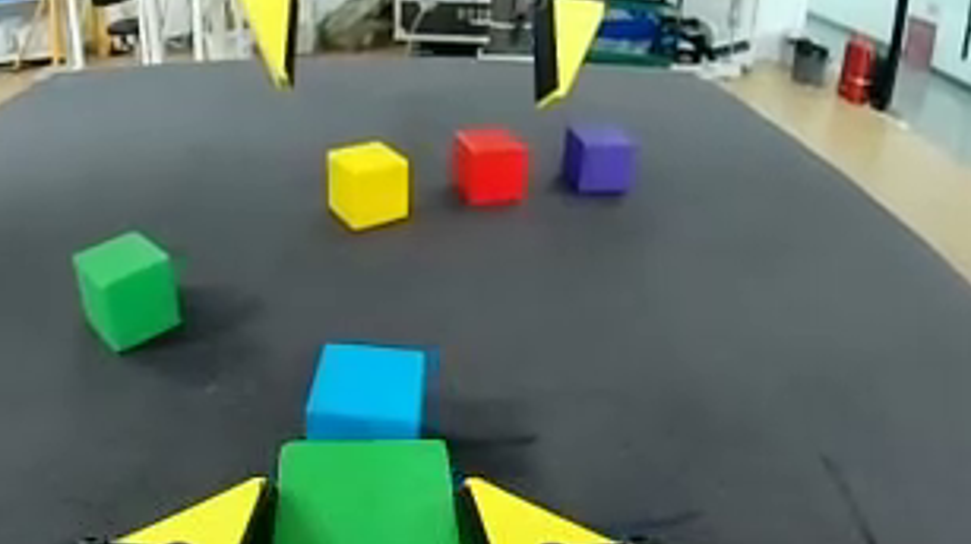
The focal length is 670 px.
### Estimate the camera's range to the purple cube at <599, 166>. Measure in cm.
Looking through the camera, the purple cube at <599, 166> is about 35.4 cm away.

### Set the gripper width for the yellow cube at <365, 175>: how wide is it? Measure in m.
For the yellow cube at <365, 175>, the width is 0.038 m.

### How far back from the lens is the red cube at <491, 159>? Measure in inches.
The z-distance from the camera to the red cube at <491, 159> is 13.3 in.

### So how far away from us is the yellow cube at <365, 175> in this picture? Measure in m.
The distance between the lens and the yellow cube at <365, 175> is 0.314 m.

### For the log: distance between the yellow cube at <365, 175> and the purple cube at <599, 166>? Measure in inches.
In the real scene, the yellow cube at <365, 175> and the purple cube at <599, 166> are separated by 5.2 in, point to point.

